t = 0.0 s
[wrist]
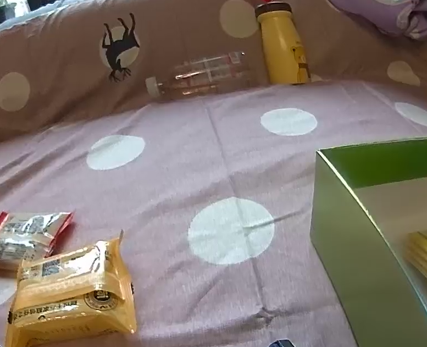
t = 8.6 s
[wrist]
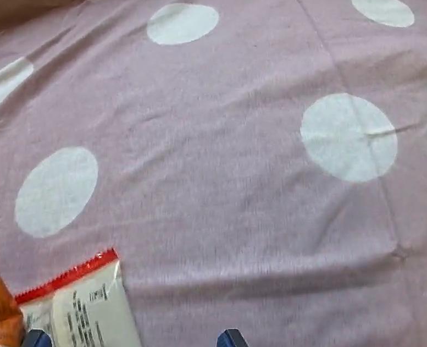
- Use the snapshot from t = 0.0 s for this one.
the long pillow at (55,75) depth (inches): 20
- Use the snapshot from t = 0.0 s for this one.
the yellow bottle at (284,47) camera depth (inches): 20
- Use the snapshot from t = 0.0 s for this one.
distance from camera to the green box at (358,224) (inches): 6
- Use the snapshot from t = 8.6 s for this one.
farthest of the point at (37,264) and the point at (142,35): point at (142,35)
